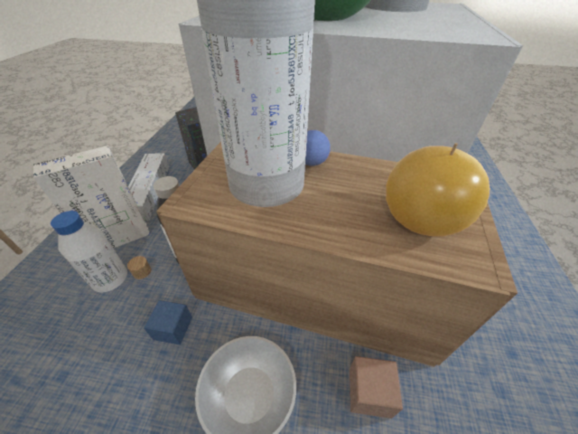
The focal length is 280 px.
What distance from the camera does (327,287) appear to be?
0.294m

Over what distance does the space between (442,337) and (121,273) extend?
1.410 feet

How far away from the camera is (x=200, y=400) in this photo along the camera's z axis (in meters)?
0.291

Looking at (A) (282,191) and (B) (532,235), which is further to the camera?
(B) (532,235)

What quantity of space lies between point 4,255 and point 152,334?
5.724 feet

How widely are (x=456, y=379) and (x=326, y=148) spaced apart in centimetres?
31.4

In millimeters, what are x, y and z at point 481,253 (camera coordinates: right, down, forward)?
(177, 34, 258)

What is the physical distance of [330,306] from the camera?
316 millimetres

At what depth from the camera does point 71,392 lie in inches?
12.59

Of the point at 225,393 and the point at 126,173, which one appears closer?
the point at 225,393

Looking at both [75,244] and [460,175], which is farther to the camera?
[75,244]

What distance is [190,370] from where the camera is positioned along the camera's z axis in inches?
13.31

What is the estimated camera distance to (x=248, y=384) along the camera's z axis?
12.76 inches

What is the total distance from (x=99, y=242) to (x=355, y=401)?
36.2 cm

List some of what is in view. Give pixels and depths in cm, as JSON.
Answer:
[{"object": "bottle", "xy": [88, 251], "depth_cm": 35.9}, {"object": "ball", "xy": [316, 147], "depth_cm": 32.6}, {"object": "box", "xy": [93, 193], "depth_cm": 39.9}, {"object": "bowl", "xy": [246, 388], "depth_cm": 32.1}]

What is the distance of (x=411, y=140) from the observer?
401 millimetres

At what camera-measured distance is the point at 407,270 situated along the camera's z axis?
244mm

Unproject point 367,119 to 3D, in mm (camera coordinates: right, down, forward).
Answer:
(110, -136, 396)
